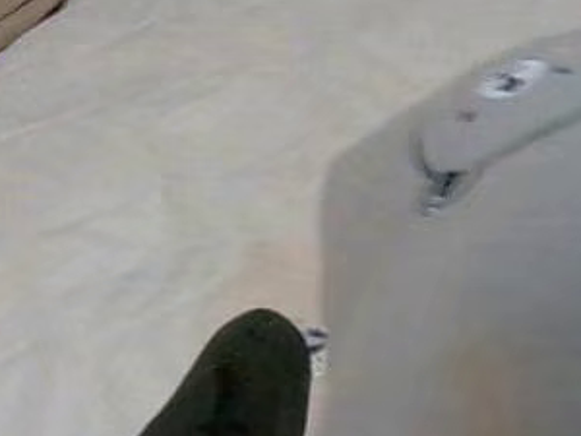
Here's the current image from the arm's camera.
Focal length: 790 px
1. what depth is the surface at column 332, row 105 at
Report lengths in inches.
19.6
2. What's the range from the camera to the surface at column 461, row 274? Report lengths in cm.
18.4
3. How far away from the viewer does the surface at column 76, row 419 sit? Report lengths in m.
0.347
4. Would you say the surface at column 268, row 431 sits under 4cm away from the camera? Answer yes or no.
No
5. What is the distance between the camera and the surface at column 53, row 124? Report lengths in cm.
56.3
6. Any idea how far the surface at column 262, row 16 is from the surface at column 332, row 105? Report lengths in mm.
156
